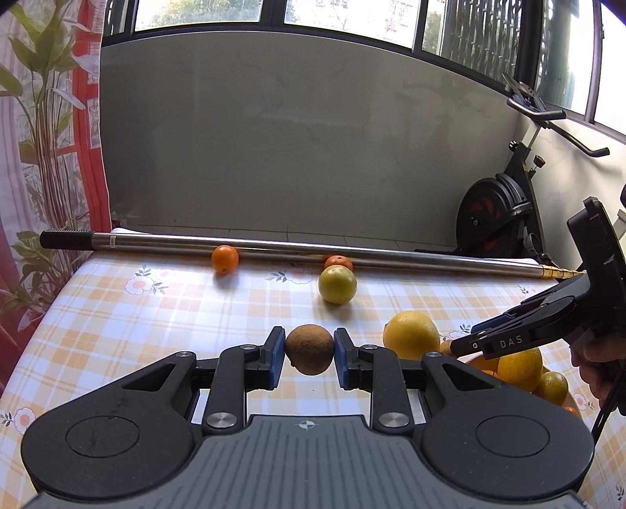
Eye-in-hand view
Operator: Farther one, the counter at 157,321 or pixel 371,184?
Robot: It would be pixel 371,184.
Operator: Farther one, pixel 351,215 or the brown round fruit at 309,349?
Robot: It would be pixel 351,215.
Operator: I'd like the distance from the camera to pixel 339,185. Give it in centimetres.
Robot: 139.5 cm.
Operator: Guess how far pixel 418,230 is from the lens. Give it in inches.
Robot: I'd estimate 61.7 in.
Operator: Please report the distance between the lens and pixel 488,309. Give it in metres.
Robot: I'd estimate 0.383 m.
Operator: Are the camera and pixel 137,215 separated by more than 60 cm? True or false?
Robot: True.
